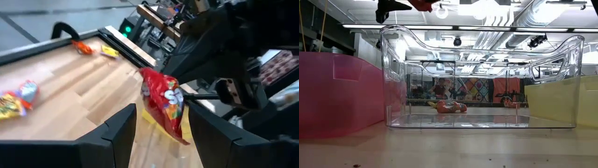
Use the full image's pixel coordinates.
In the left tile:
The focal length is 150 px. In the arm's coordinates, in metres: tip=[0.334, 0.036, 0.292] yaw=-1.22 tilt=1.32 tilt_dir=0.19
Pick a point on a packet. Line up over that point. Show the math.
Packet: at (163, 105)
Where the gripper would land: (164, 111)
Gap right in the image ≈ -0.002 m
Gap up in the image ≈ 0.002 m
Image right, in the arm's axes = (cos(yaw), sin(yaw)) = (cos(-1.22), sin(-1.22)) = (0.344, -0.939)
Image up, in the arm's axes = (-sin(yaw), cos(yaw)) = (0.939, 0.344)
Move = gap right × image right + gap up × image up = -0.002 × (0.344, -0.939) + 0.002 × (0.939, 0.344) = (0.001, 0.003) m
New position = tip + move = (0.334, 0.036) + (0.001, 0.003) = (0.335, 0.039) m
Length of the move = √(0.001² + 0.003²) = 0.003 m
Already lined up (within 0.02 m)? 0.003 < 0.02, so yes
